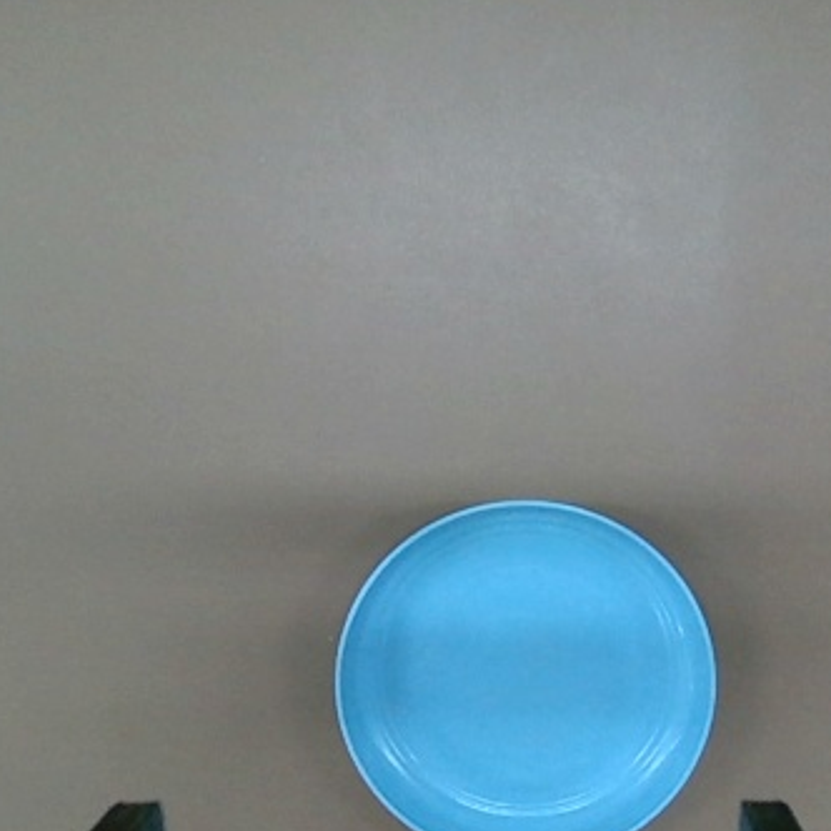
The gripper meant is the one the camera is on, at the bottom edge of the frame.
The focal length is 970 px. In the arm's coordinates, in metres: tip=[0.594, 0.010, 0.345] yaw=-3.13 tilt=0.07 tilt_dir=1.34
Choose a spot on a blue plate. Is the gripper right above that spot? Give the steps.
Blue plate: at (526, 652)
Going straight down, the gripper lands at: (507, 471)
Error right in the image ≈ 0.008 m
Error up in the image ≈ -0.098 m
Image right, in the arm's axes = (cos(yaw), sin(yaw)) = (cos(-3.13), sin(-3.13)) = (-1.000, -0.012)
Image up, in the arm's axes = (-sin(yaw), cos(yaw)) = (0.012, -1.000)
Move = error right × image right + error up × image up = 0.008 × (-1.000, -0.012) + (-0.098) × (0.012, -1.000) = (-0.009, 0.098) m
Target = tip + move = (0.594, 0.010) + (-0.009, 0.098) = (0.585, 0.108) m
Length of the move = √((-0.009)² + 0.098²) = 0.098 m
Lined up (within 0.02 m)? 0.098 ≥ 0.02, so no
